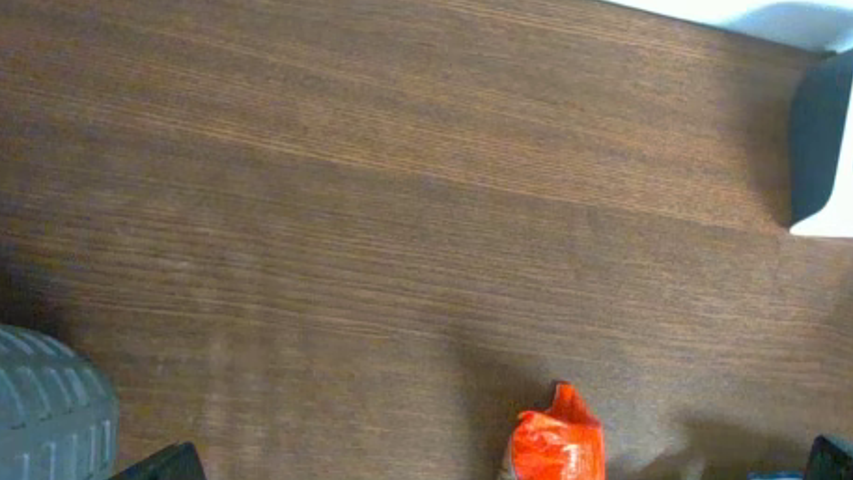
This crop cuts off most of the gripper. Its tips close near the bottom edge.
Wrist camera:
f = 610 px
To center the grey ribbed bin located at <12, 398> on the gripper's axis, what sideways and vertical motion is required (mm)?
It's 193 millimetres to the left and 79 millimetres down.
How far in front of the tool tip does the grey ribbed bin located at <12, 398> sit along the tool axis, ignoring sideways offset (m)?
About 0.113 metres, forward only.
